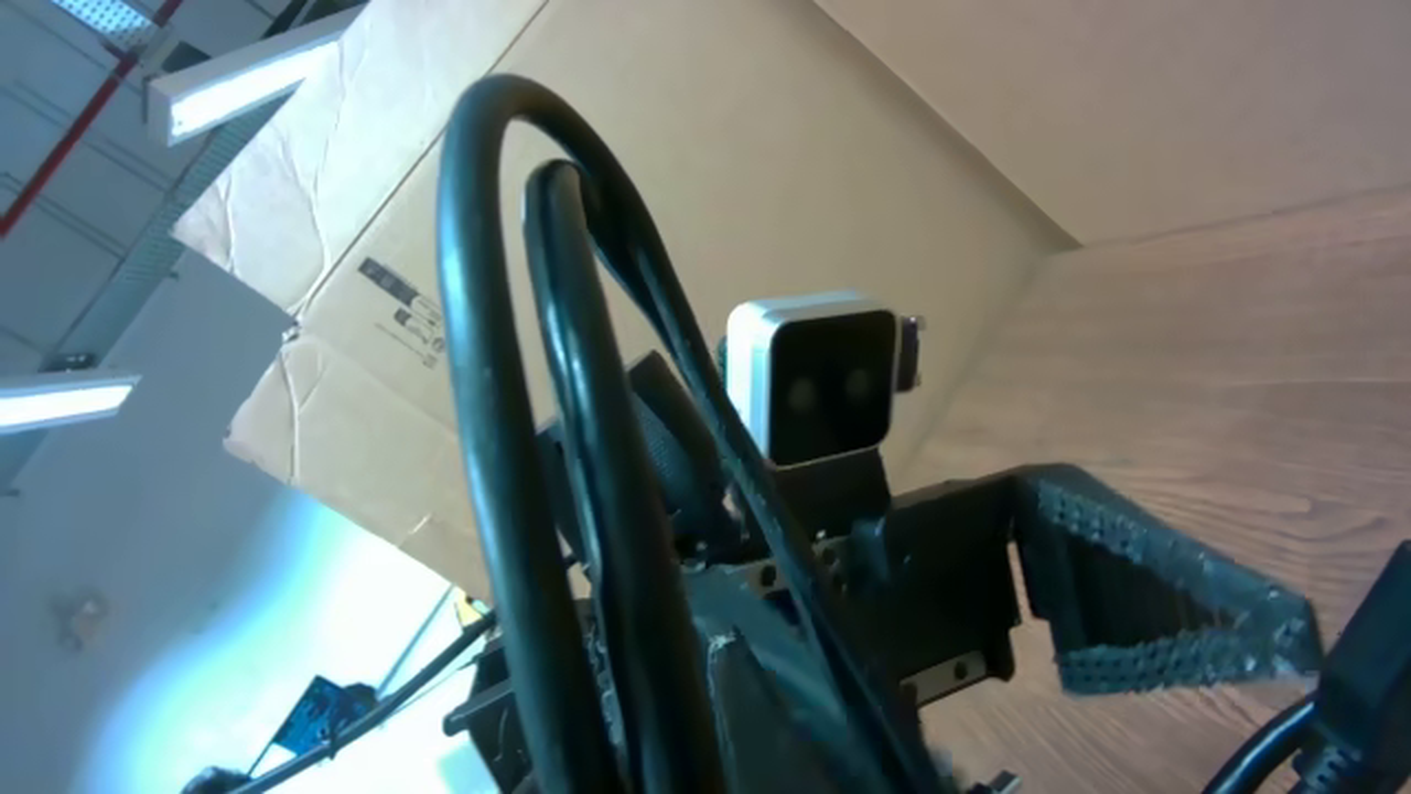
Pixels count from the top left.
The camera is 406 millimetres above the table.
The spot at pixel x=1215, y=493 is 0 millimetres above the table.
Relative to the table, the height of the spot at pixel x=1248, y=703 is 0 millimetres.
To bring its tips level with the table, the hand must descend 371 millimetres.
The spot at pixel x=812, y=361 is 355 millimetres above the table.
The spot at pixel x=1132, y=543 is 266 millimetres above the table.
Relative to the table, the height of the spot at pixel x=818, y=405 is 346 millimetres.
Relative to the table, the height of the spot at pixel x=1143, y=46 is 194 millimetres.
